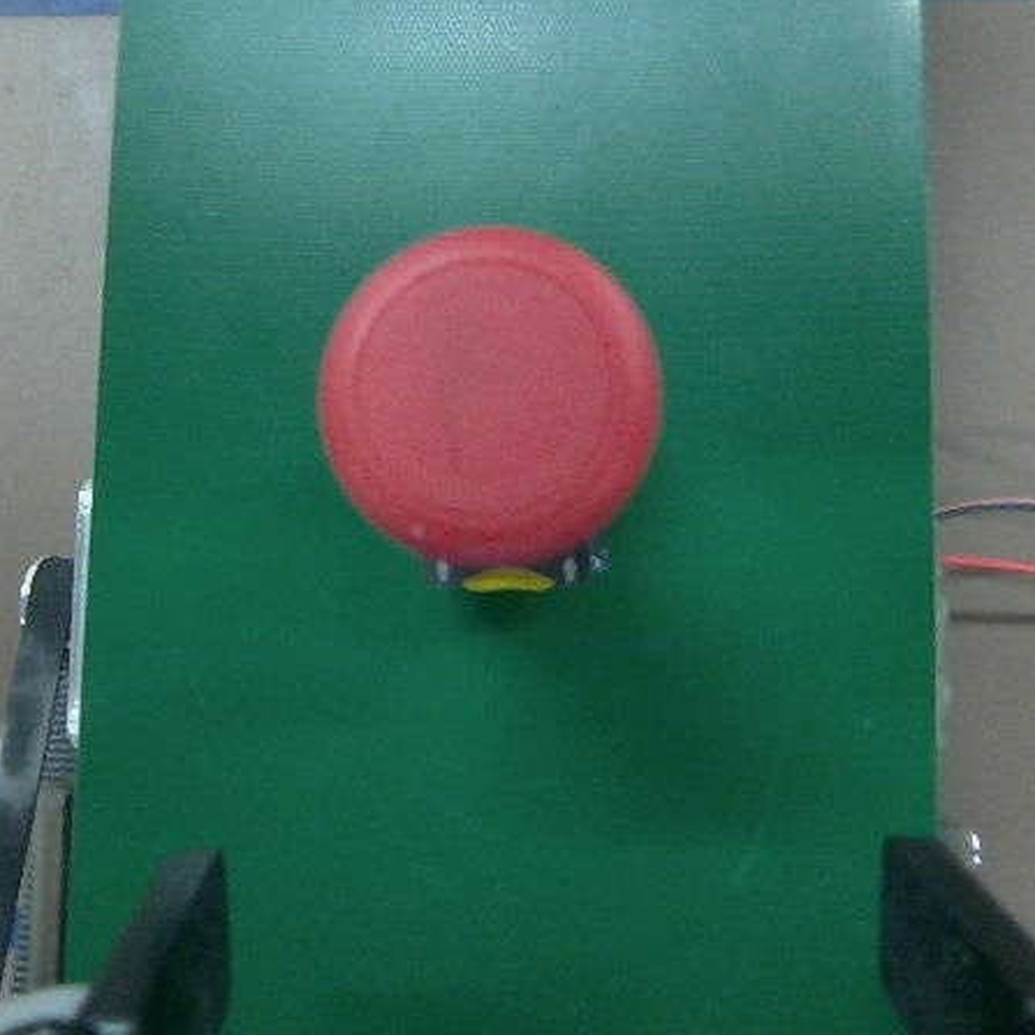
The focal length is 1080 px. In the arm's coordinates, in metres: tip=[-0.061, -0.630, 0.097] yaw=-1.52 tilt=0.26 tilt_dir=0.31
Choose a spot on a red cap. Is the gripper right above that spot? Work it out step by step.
Red cap: at (492, 392)
Spot straight below the gripper: (547, 836)
Error right in the image ≈ -0.006 m
Error up in the image ≈ 0.066 m
Image right, in the arm's axes = (cos(yaw), sin(yaw)) = (cos(-1.52), sin(-1.52)) = (0.051, -0.999)
Image up, in the arm's axes = (-sin(yaw), cos(yaw)) = (0.999, 0.051)
Move = error right · image right + error up · image up = -0.006 · (0.051, -0.999) + 0.066 · (0.999, 0.051) = (0.066, 0.009) m
Target = tip + move = (-0.061, -0.630) + (0.066, 0.009) = (0.005, -0.621) m
Length of the move = √(0.066² + 0.009²) = 0.067 m
Lined up (within 0.02 m)? 0.067 ≥ 0.02, so no
